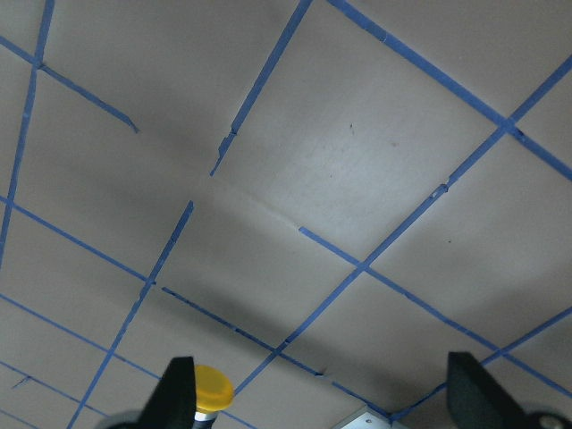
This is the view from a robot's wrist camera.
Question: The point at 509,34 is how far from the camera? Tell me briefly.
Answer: Depth: 38.6 cm.

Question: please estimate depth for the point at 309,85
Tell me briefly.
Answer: Close to 44.6 cm.

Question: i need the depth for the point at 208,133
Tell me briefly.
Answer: About 50.0 cm.

